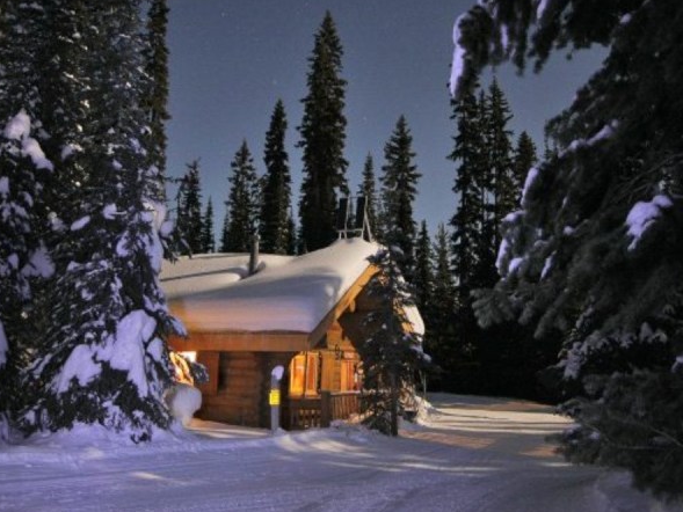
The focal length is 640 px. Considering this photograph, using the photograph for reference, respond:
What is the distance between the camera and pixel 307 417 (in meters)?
19.6

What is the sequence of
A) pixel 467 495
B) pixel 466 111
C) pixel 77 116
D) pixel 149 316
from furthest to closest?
1. pixel 466 111
2. pixel 77 116
3. pixel 149 316
4. pixel 467 495

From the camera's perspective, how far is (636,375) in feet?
17.4

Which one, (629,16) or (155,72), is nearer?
(629,16)

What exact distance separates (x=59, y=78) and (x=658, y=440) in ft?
54.4

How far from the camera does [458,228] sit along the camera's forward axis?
53.5 m

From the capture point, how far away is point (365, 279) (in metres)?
22.3

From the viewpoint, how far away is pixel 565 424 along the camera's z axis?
85.4ft

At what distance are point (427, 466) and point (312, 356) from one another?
32.8 ft

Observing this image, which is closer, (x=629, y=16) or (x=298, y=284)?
(x=629, y=16)

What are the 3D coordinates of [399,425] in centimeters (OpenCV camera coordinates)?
(190, 556, 2104)

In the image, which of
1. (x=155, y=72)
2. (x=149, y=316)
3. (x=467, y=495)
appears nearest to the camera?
(x=467, y=495)

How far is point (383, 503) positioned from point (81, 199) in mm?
10500

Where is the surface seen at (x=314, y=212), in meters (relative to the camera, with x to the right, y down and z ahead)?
(-2.06, -3.34, 49.06)

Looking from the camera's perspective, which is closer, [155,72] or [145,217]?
[145,217]

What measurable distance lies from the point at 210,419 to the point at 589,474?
1186 centimetres

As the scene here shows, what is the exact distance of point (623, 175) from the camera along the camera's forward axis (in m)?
5.48

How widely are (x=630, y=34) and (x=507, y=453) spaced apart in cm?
1312

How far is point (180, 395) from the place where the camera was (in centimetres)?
1734

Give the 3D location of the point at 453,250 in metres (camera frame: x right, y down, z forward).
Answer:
(9.28, -0.43, 52.95)

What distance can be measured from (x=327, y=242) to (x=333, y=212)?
2886mm

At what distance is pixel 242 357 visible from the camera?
20.1 m

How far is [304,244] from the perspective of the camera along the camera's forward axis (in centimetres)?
4321
